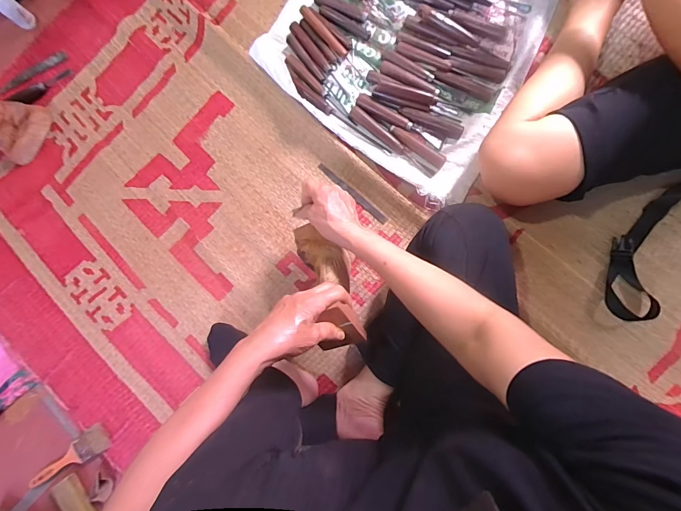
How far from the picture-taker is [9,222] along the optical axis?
656 millimetres

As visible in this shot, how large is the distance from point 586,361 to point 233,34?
86.8 centimetres

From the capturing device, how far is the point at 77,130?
684mm

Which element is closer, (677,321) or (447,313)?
(447,313)

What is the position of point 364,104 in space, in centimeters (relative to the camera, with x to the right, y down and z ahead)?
(4.5, -27.7, 64.4)

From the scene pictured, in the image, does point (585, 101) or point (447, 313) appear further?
point (585, 101)

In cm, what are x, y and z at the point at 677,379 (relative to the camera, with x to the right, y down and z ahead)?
(54.1, 19.9, 56.3)

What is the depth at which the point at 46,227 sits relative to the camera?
0.664 m

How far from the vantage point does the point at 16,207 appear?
0.669m

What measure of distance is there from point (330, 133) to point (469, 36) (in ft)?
1.005

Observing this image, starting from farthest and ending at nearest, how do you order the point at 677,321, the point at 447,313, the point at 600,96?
the point at 677,321
the point at 600,96
the point at 447,313

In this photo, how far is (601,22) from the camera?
1.911 feet

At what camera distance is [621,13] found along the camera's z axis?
0.632 m

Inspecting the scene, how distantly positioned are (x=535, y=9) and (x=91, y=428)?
1.087 m

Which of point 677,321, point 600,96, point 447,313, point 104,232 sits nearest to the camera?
point 447,313

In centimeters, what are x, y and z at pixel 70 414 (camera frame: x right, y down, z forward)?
(-48.1, 28.4, 62.5)

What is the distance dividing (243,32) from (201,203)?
1.136ft

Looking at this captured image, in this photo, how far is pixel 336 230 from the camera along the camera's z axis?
47.2cm

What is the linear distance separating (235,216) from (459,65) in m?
0.490

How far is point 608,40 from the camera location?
62.4 cm

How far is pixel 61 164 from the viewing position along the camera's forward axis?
2.299 feet

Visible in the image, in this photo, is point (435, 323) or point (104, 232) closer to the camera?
point (435, 323)

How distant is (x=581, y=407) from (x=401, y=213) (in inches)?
17.21
